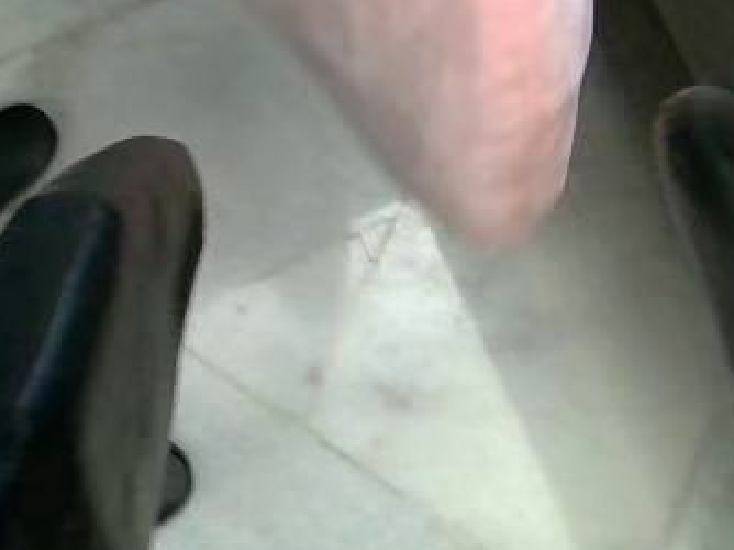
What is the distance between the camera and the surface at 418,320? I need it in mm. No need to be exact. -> The camera is 719 millimetres from the surface at 418,320.
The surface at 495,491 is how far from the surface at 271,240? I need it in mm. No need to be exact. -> Roughly 266 millimetres in a straight line.
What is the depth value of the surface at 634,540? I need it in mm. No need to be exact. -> That's 729 millimetres.
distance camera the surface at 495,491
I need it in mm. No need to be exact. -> Looks like 724 millimetres.
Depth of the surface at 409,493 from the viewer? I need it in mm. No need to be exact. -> The camera is 708 millimetres from the surface at 409,493.
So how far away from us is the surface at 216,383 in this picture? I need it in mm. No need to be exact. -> Around 696 millimetres.
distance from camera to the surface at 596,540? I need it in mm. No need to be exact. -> The depth is 724 millimetres.
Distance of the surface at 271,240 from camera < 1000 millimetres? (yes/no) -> Yes.
